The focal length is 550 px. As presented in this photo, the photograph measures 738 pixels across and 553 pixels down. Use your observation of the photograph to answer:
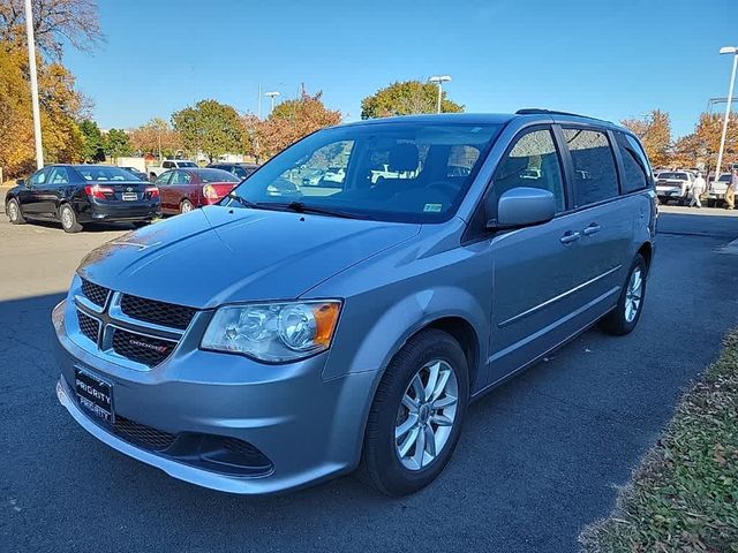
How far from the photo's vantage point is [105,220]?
38.0ft

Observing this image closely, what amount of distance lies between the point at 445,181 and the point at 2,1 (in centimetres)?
3796

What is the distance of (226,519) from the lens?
2.48 metres

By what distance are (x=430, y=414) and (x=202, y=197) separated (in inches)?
499

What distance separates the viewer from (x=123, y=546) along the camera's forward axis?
7.52 feet

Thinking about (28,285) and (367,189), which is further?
(28,285)

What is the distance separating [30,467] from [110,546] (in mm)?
883

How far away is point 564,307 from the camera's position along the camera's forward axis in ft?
12.4

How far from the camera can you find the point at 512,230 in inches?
119

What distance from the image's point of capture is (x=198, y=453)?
7.18 feet

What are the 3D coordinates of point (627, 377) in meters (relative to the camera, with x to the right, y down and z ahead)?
(1.98, 0.77, 4.24)

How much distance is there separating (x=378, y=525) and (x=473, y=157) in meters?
1.96

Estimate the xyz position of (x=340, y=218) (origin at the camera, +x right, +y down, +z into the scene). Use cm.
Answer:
(-15, -31, 291)

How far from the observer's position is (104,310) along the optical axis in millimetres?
2414

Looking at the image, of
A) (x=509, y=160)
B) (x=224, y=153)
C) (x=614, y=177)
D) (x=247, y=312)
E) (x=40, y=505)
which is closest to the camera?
(x=247, y=312)

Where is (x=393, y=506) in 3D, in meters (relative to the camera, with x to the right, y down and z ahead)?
(0.12, 1.07, 2.59)

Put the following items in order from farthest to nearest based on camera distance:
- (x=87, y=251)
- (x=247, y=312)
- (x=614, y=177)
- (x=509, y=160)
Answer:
(x=87, y=251)
(x=614, y=177)
(x=509, y=160)
(x=247, y=312)

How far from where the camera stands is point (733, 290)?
7.46 m

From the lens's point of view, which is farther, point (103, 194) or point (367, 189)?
point (103, 194)

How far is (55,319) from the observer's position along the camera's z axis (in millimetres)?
2859

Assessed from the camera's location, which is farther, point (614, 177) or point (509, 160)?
point (614, 177)

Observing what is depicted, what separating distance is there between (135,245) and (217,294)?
0.91m

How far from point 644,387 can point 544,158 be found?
1.86 m
